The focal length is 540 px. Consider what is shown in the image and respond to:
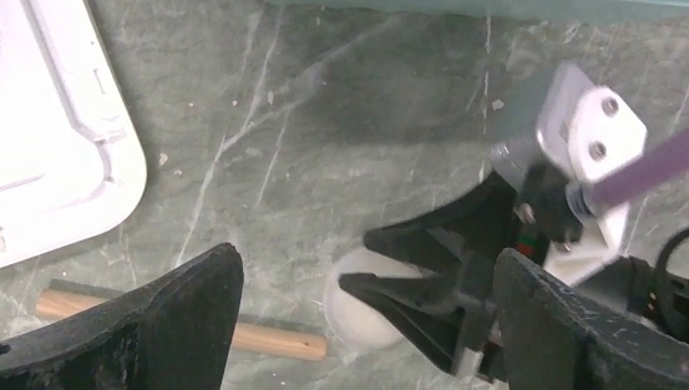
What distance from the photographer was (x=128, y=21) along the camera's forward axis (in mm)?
290

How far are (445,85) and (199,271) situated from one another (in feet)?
0.81

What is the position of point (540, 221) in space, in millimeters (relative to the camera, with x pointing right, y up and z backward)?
(64, -8, -170)

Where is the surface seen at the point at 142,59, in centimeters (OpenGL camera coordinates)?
(-10.6, 7.2, -29.3)

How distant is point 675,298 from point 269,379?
22.2 centimetres

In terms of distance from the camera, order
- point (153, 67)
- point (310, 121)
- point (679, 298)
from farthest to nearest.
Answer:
point (310, 121)
point (153, 67)
point (679, 298)

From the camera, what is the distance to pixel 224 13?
300 millimetres

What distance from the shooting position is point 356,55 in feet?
1.05

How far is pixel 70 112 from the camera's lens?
0.925 ft

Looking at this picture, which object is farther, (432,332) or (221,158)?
(221,158)

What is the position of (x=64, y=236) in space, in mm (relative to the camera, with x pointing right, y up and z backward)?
(-140, -21, -282)

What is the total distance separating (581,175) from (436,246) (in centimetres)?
12.5

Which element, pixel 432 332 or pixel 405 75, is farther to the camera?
pixel 405 75

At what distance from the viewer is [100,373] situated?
80 millimetres

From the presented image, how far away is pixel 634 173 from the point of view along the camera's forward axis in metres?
0.15

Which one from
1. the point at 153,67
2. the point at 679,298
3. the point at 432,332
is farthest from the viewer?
the point at 153,67

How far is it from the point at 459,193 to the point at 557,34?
12.8cm

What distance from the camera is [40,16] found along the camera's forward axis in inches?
10.86

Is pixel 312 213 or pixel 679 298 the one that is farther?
pixel 312 213

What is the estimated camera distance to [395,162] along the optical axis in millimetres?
329

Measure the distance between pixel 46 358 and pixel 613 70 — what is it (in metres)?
0.38

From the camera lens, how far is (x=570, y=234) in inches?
6.55
